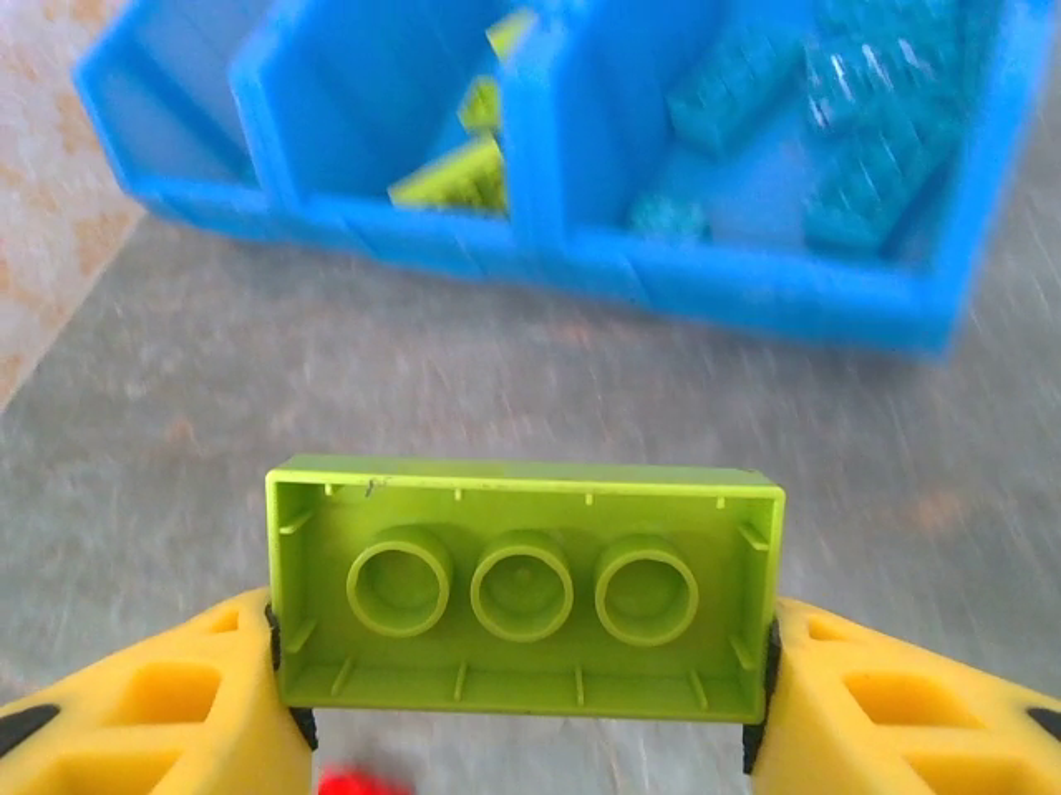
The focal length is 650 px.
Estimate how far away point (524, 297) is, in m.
0.331
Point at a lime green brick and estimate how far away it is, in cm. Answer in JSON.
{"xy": [455, 587], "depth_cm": 8.6}
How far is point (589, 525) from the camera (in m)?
0.084
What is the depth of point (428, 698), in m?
0.083
